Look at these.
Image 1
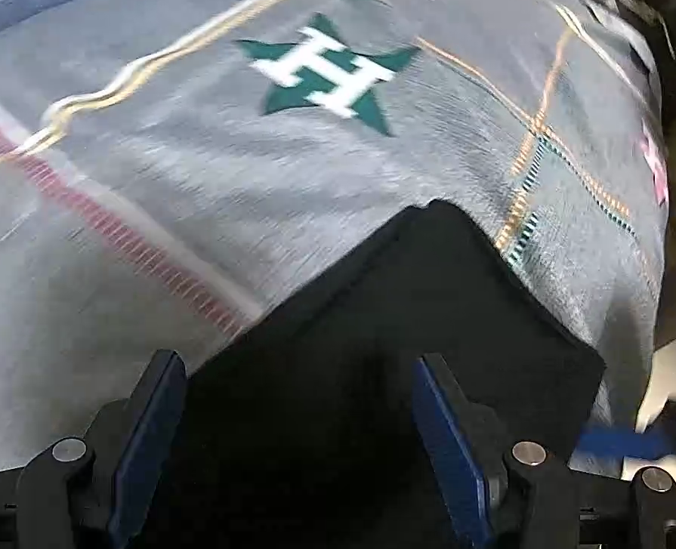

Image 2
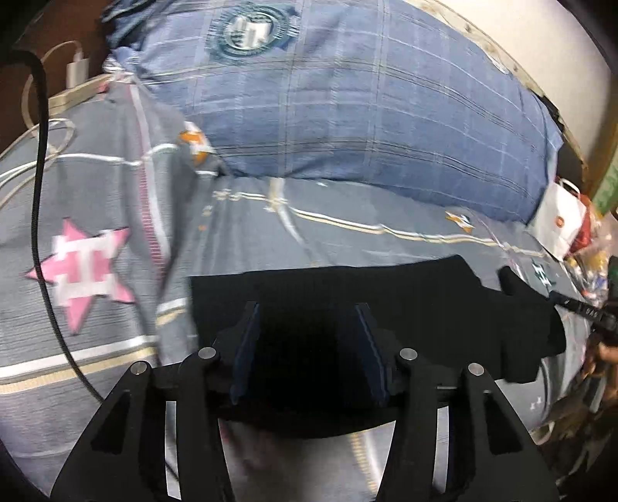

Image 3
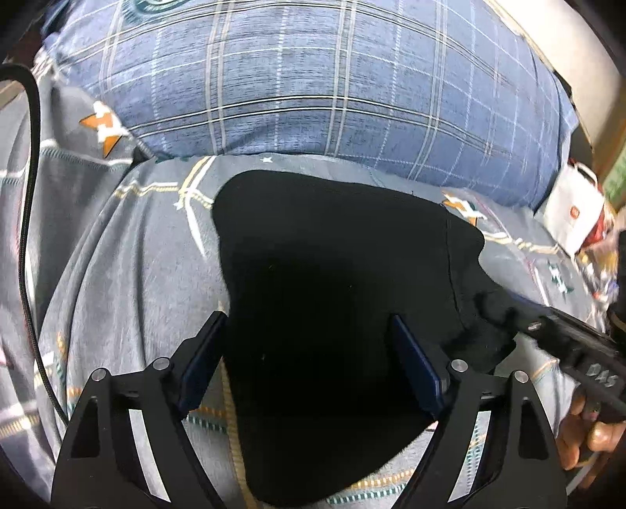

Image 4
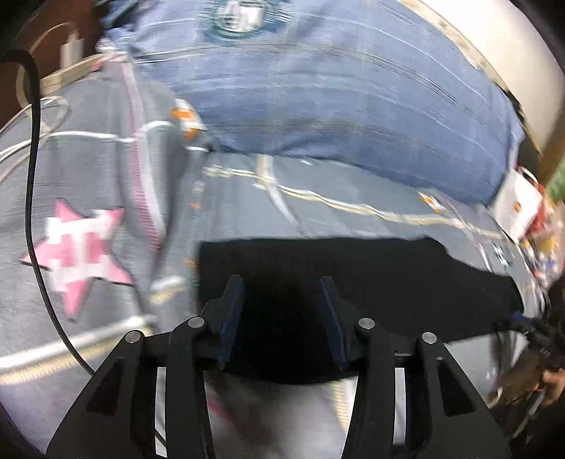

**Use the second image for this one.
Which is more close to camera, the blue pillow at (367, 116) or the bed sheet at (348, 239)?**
The bed sheet.

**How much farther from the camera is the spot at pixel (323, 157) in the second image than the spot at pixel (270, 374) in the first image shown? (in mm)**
248 millimetres.

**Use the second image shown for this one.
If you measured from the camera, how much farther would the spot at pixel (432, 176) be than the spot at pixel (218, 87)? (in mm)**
147 millimetres.

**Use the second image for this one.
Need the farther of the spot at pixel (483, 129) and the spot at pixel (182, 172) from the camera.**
The spot at pixel (483, 129).

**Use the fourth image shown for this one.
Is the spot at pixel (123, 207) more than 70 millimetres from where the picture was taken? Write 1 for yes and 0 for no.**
1

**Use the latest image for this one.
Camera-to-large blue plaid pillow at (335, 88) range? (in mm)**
328 millimetres.

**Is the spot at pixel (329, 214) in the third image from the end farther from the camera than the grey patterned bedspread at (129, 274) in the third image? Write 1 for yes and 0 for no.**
1

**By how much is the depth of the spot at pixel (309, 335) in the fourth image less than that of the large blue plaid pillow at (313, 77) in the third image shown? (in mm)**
75 millimetres.

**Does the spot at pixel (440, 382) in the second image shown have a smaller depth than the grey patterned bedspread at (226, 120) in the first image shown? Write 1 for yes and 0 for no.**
1

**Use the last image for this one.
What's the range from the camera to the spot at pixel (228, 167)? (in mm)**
338 millimetres.

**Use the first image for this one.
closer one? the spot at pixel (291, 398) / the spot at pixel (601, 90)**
The spot at pixel (291, 398).

